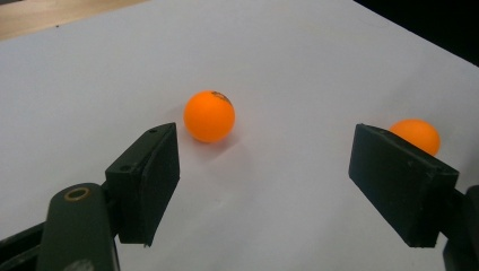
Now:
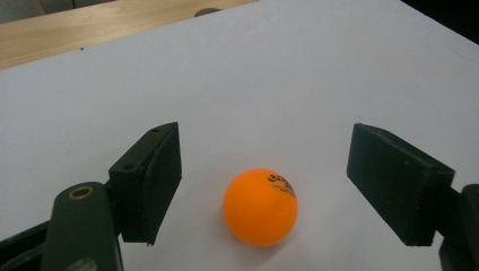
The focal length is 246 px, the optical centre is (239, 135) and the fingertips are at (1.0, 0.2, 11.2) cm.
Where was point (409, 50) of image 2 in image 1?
[326, 19]
